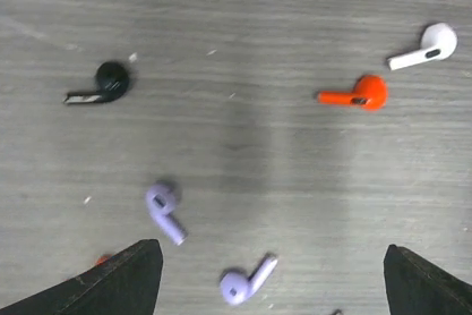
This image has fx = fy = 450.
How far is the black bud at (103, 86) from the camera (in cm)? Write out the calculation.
Real span ≈ 2.7 cm
Opposite edges: (84, 103), (127, 67)
Span in the image = √((127 - 84)² + (103 - 67)²) = 56 px
Depth = focal length · real span / span in the image = 450 · 2.7 / 56 = 21.7 cm
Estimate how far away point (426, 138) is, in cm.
22.8
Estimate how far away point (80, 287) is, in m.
0.101
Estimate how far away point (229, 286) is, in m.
0.229
